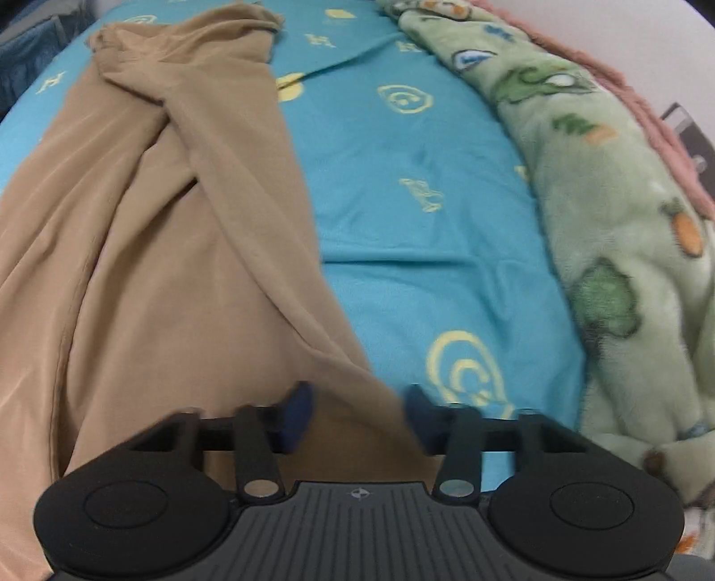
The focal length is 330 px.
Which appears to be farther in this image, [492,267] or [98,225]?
[492,267]

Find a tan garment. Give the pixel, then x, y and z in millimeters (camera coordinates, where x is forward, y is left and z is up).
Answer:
[179, 250], at (165, 101, 34)

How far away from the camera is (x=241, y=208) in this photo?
6.86 inches

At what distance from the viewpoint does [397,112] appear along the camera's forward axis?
1.150 ft

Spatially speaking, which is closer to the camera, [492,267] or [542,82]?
[492,267]

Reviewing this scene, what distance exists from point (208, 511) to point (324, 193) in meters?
0.216

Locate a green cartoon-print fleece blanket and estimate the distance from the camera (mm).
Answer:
(626, 233), 210 mm

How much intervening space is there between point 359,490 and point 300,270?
0.117m

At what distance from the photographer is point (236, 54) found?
0.261 m

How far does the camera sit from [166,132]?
200 mm

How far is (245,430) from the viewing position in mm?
84

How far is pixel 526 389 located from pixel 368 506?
0.691ft

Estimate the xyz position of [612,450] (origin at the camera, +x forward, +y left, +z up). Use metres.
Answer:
(0.185, -0.195, -0.107)

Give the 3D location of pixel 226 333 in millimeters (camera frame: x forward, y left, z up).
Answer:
(154, 65, -10)

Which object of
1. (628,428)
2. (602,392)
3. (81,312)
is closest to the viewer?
(81,312)

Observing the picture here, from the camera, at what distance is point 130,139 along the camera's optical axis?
0.591ft

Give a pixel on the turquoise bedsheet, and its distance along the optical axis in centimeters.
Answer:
(416,215), 25.8 centimeters

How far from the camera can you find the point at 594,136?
0.788 feet

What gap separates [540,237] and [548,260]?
0.030 m

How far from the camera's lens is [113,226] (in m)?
0.156
